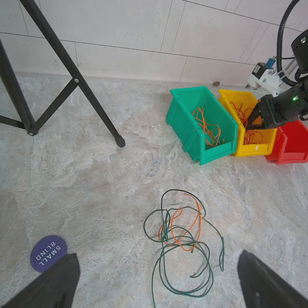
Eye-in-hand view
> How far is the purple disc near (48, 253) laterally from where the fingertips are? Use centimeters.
Left: 16.4 centimeters.
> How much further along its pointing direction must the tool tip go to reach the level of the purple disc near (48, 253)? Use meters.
~0.107 meters.
